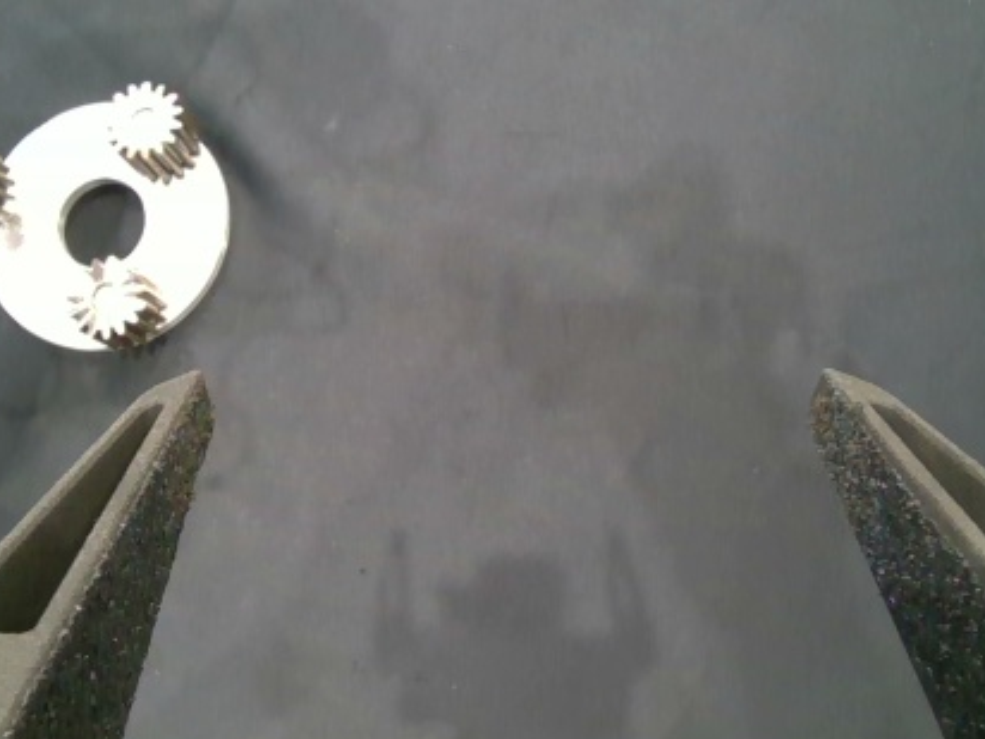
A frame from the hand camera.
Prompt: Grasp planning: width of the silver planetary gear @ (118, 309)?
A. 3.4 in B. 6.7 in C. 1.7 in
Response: C

